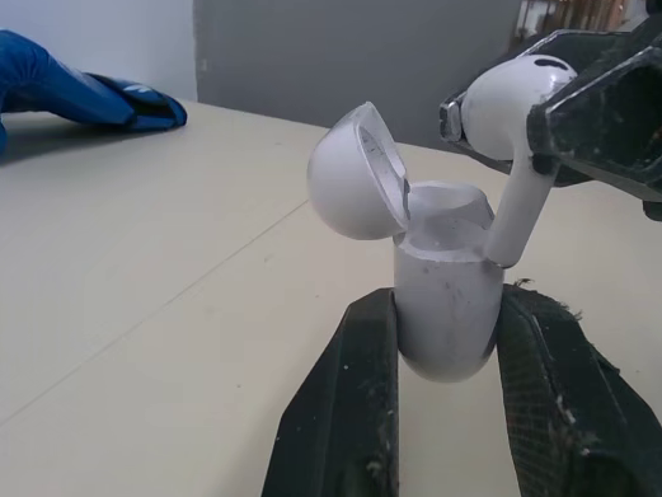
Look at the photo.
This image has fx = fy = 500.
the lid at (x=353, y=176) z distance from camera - 8 centimeters
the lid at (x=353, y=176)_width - 2 centimeters
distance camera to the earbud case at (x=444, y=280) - 8 centimeters
